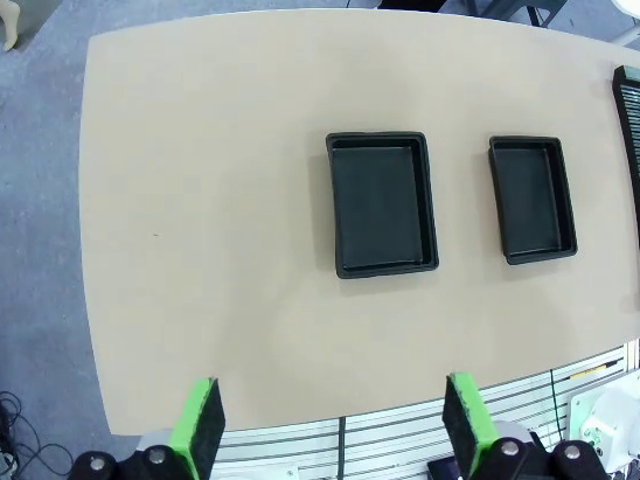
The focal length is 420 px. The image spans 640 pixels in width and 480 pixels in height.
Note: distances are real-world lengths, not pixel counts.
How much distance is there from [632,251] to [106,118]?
0.905m

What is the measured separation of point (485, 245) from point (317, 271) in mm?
251

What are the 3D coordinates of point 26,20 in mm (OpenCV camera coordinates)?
(-1263, -950, 1306)

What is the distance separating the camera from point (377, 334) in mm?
561

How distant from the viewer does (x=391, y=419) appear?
694mm

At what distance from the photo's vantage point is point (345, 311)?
0.557 metres

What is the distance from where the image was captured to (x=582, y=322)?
23.76 inches

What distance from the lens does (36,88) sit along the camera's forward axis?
1317 millimetres

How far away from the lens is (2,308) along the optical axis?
1288mm

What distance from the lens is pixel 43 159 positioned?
132.4 centimetres

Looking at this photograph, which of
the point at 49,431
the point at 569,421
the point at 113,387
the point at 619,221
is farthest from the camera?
the point at 49,431

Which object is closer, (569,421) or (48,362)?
(569,421)

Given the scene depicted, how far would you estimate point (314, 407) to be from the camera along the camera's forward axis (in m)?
0.546

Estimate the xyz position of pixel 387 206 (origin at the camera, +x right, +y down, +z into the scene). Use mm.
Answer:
(92, -47, 570)

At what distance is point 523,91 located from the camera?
0.612 m

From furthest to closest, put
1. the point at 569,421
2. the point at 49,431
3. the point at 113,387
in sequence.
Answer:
the point at 49,431 → the point at 569,421 → the point at 113,387

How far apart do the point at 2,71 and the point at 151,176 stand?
57.91 inches

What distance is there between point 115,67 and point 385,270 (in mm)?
488

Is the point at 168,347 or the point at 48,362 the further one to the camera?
the point at 48,362

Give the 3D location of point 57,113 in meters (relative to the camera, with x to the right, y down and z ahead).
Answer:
(-0.995, -0.485, 1.332)

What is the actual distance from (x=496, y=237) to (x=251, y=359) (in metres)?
0.394

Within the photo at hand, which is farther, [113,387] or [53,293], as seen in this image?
[53,293]

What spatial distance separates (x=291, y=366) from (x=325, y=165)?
0.900 feet
